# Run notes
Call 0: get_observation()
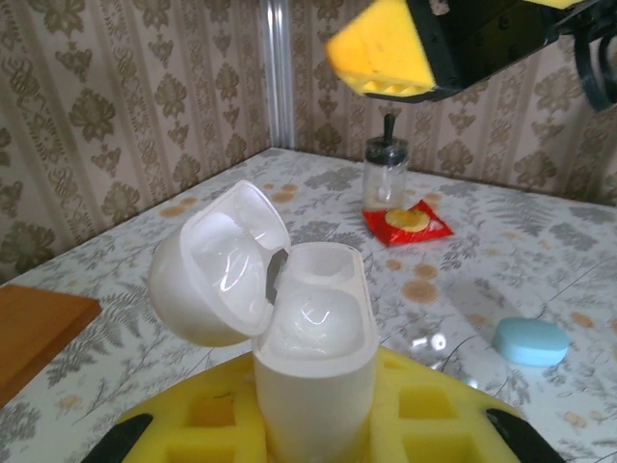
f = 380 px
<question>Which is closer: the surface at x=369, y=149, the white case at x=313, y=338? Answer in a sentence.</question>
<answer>The white case at x=313, y=338 is closer.</answer>
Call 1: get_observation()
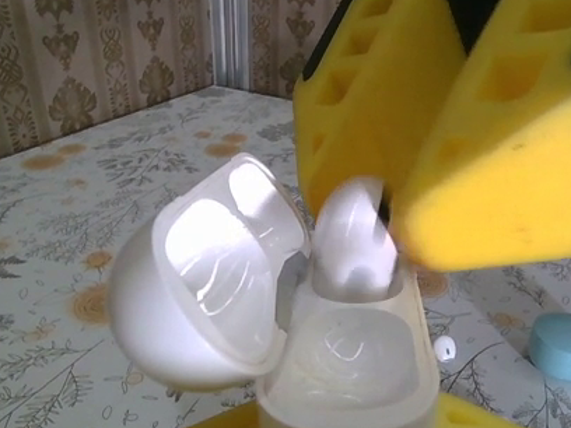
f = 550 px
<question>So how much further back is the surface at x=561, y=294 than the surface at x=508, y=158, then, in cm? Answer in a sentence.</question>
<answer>The surface at x=561, y=294 is farther by 30.4 cm.</answer>
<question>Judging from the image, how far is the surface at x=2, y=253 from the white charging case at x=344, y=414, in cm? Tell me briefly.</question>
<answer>42.9 cm or so.</answer>
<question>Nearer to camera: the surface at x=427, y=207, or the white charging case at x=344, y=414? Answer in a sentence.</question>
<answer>It's the white charging case at x=344, y=414.</answer>
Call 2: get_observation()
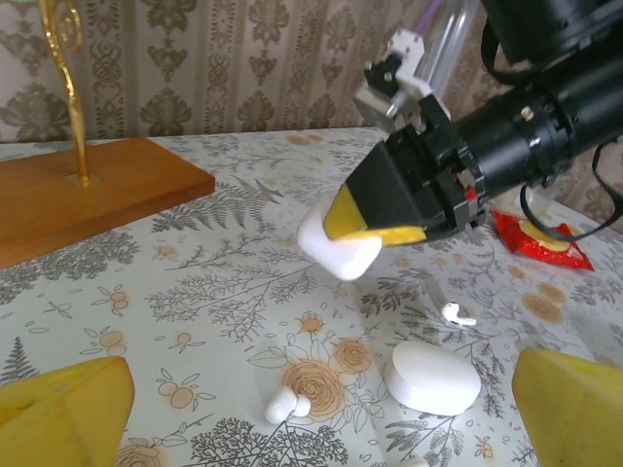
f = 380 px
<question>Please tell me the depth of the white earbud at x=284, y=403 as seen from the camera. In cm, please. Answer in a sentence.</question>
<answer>I'd say 21.1 cm.</answer>
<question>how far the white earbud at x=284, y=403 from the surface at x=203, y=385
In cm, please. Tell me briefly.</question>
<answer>roughly 5.0 cm</answer>
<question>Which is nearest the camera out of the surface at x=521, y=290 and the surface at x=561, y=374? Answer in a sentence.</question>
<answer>The surface at x=561, y=374 is the nearer one.</answer>
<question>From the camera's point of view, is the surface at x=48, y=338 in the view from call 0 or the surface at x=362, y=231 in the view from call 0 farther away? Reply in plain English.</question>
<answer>Looks like the surface at x=362, y=231 in the view from call 0.</answer>
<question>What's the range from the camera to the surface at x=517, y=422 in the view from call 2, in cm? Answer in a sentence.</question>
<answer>It's 25.0 cm away.</answer>
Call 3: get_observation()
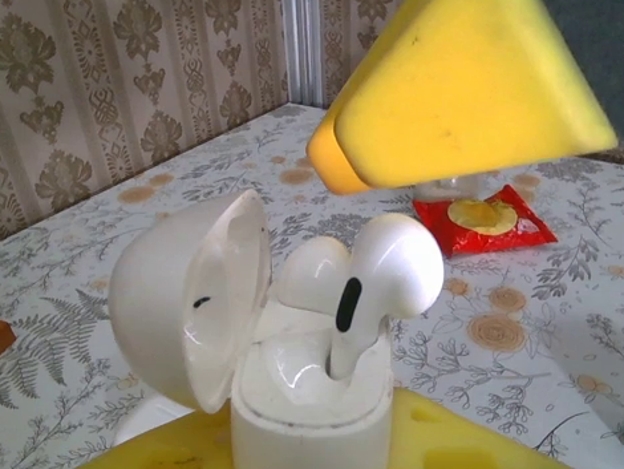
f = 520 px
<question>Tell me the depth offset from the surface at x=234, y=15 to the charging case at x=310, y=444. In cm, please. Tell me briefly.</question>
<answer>Roughly -65.3 cm.</answer>
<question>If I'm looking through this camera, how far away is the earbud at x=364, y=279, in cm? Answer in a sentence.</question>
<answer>I'd estimate 7.2 cm.</answer>
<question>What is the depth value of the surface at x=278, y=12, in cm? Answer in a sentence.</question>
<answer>The depth is 78.2 cm.</answer>
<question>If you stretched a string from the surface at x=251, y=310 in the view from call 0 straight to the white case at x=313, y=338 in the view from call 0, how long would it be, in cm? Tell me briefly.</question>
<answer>Around 1.1 cm, point to point.</answer>
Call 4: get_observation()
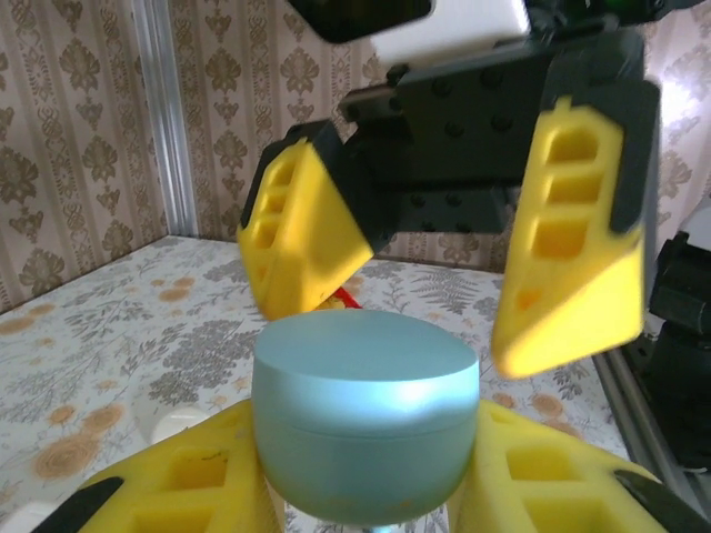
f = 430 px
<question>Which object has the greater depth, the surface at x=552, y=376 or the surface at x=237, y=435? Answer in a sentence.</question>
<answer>The surface at x=552, y=376 sits farther back.</answer>
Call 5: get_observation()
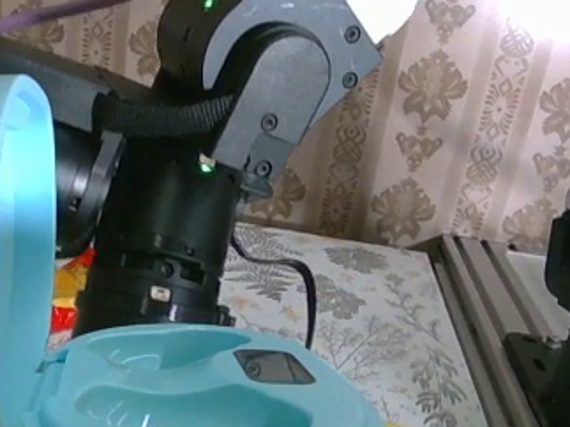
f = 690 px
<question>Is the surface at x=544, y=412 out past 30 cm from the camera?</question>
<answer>yes</answer>
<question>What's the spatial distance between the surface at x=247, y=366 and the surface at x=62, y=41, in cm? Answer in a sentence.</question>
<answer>That's roughly 70.1 cm.</answer>
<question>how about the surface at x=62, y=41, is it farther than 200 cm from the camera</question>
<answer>no</answer>
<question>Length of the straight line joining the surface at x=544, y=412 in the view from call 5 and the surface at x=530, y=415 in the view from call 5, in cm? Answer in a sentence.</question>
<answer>That's roughly 0.9 cm.</answer>
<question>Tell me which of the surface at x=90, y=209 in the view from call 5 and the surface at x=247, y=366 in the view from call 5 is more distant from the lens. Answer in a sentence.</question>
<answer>I think the surface at x=90, y=209 in the view from call 5.</answer>
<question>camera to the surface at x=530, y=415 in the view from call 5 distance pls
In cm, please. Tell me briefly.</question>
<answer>Around 48.6 cm.</answer>
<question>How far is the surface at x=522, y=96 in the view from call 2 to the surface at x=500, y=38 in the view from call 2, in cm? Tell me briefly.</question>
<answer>approx 3.8 cm</answer>
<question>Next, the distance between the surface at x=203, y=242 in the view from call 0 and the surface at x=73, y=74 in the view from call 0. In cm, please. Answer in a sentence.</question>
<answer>I get 55.7 cm.</answer>
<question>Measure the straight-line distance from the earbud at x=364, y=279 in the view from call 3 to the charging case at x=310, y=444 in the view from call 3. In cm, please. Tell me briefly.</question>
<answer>2.4 cm</answer>
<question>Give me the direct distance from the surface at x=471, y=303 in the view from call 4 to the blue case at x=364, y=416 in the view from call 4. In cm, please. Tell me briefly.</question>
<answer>Roughly 54.9 cm in a straight line.</answer>
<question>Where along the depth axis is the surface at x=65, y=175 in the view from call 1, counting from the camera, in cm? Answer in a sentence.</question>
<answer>That's 55.7 cm.</answer>
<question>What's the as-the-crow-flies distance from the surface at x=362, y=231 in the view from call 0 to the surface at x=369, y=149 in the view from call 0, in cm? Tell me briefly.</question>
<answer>Roughly 11.7 cm.</answer>
